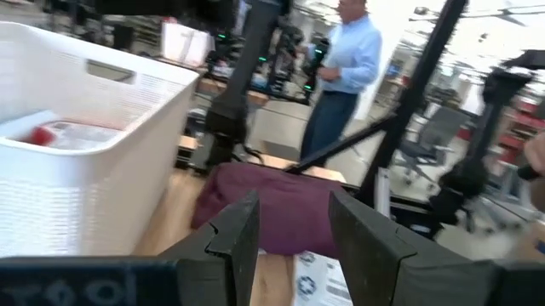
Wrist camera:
What depth would a depth sensor at the camera report for the maroon cloth located at (272, 208)? Spell it out.
Answer:
Forty-seven centimetres
What depth would a depth sensor at the camera report for the basket wall located at (77, 187)? Spell it out.
Answer:
Seventeen centimetres
What depth would a depth sensor at the camera report for pixel (14, 150)? Spell it out.
Answer:
Fifteen centimetres
